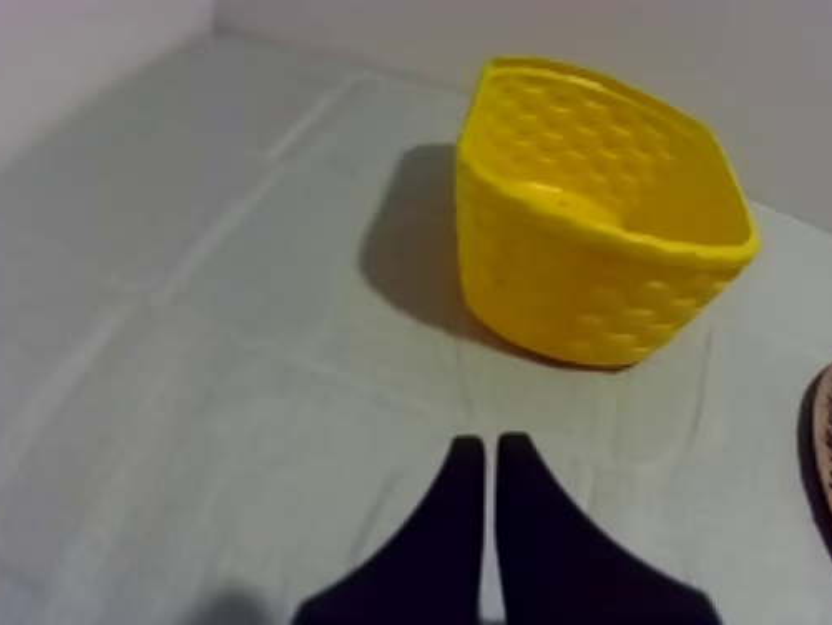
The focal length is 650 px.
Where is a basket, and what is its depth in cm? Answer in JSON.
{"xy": [608, 236], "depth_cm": 31.7}
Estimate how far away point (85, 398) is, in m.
0.293
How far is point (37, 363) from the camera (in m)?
0.297
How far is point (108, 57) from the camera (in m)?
0.515
